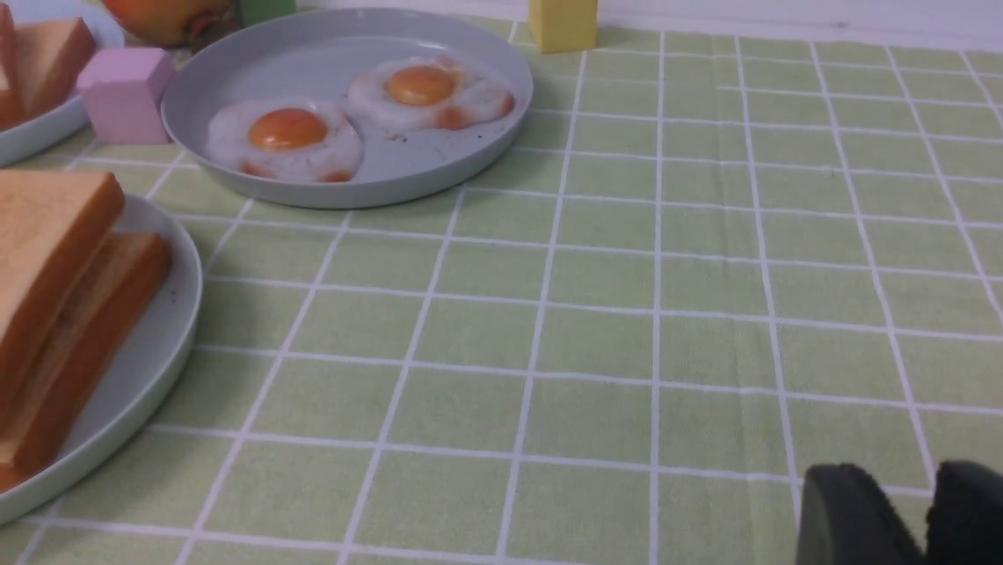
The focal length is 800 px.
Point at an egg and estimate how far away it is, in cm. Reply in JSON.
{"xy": [283, 139], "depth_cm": 39.7}
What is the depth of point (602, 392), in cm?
29.9
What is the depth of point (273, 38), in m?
0.465
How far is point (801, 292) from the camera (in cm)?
34.3
